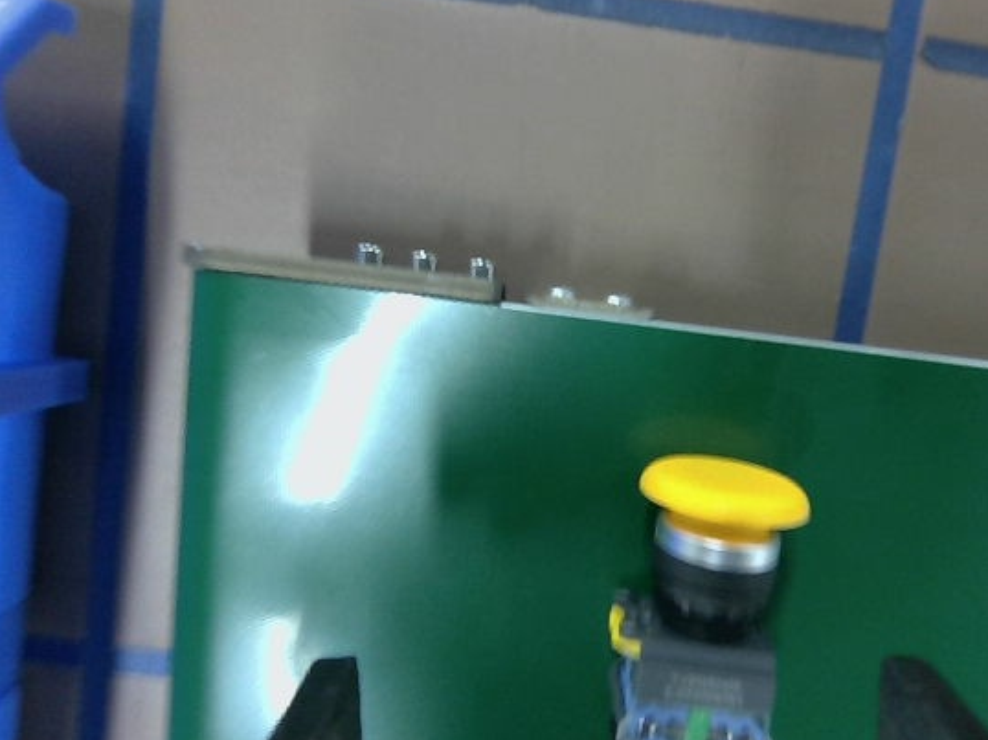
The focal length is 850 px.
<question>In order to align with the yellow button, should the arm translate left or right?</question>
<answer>right</answer>
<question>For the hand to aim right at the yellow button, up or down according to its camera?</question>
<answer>up</answer>
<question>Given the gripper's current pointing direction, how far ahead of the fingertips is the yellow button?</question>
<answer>5.3 cm</answer>
